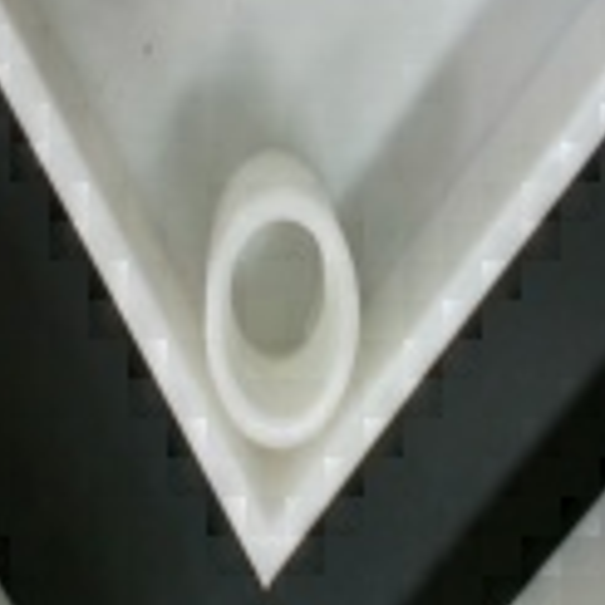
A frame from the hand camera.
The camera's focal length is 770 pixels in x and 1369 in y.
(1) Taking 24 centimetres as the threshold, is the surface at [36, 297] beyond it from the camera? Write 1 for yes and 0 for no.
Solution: 0
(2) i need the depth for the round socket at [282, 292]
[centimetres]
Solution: Approximately 18.0 centimetres
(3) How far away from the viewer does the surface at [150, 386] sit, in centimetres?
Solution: Approximately 18.9 centimetres
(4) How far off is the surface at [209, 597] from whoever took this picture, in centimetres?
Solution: Approximately 20.1 centimetres
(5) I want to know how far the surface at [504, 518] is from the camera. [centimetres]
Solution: Approximately 20.6 centimetres
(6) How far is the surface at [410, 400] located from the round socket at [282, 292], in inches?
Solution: Approximately 1.5 inches
